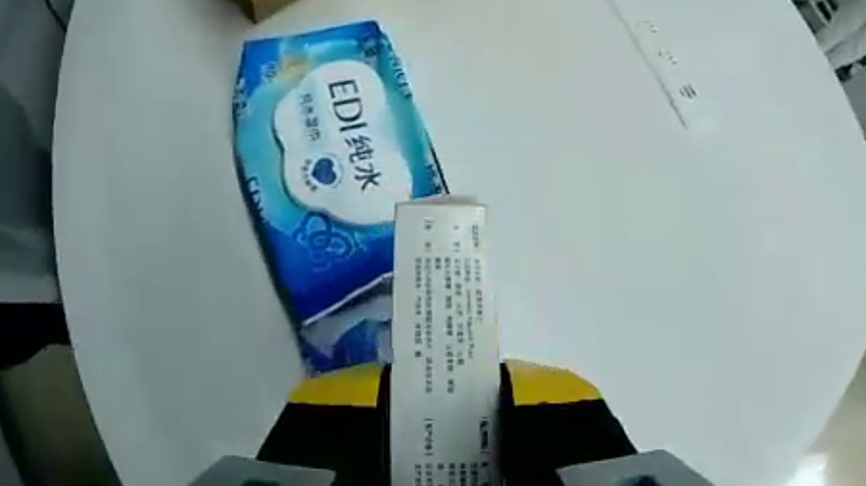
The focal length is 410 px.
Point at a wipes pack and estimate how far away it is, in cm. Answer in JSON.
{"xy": [331, 135], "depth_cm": 23.2}
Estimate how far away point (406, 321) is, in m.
0.10
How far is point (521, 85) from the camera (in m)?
0.32
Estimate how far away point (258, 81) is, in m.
0.24
